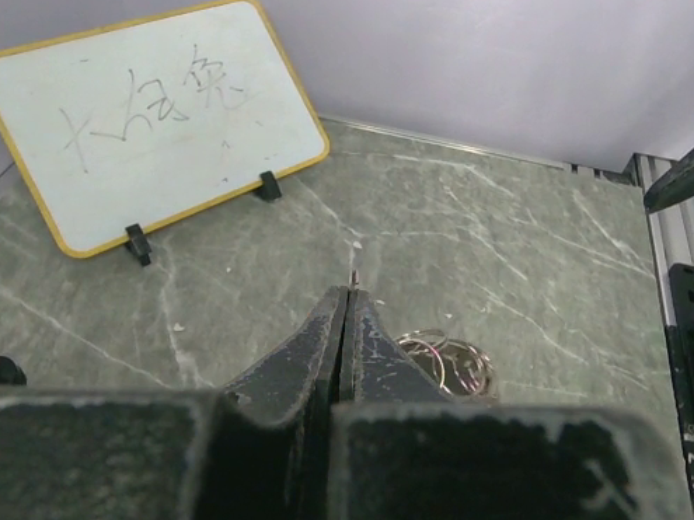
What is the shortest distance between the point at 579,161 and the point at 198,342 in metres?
0.55

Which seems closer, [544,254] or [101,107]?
[101,107]

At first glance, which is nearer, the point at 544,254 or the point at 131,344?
the point at 131,344

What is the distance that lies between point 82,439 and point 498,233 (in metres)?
0.60

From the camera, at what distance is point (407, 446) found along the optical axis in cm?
3.3

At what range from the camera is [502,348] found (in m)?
0.51

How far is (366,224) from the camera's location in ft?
1.97

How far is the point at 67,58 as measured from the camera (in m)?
0.54

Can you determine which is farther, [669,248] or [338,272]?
[669,248]

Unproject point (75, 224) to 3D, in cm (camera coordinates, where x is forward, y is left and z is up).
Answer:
(52.2, 25.4, 3.3)

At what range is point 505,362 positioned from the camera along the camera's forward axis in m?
0.50

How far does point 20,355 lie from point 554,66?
25.11 inches

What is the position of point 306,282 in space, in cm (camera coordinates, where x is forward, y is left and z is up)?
(54.7, 4.0, -2.2)

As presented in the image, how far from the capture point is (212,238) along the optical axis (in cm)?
57.8

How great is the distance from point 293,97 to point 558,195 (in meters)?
0.34

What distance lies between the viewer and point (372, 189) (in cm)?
63.7

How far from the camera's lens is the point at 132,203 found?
544 millimetres
